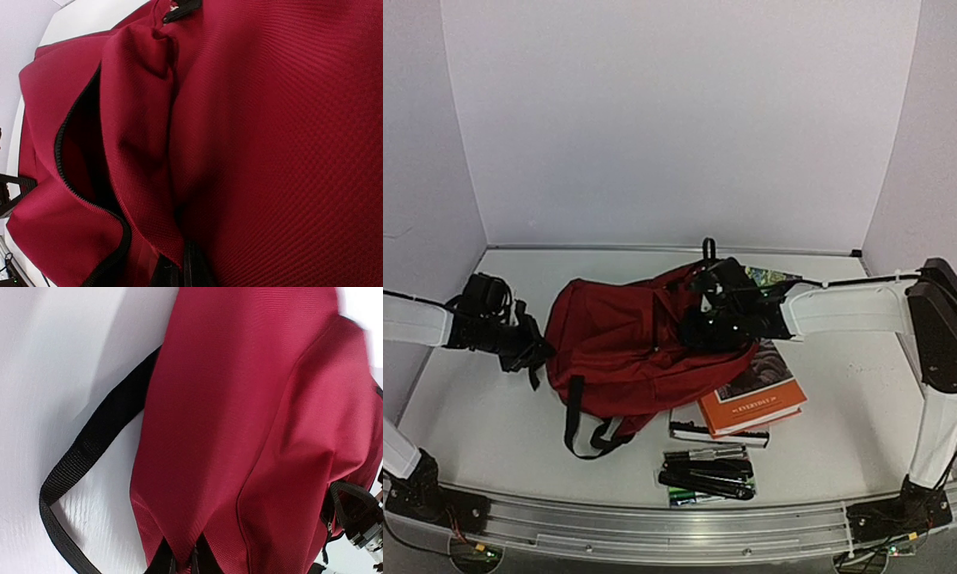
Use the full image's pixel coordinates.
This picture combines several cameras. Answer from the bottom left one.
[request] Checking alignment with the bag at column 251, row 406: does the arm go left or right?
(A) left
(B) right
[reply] B
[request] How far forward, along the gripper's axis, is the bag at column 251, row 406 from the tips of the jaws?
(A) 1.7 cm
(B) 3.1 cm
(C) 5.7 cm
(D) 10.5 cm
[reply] C
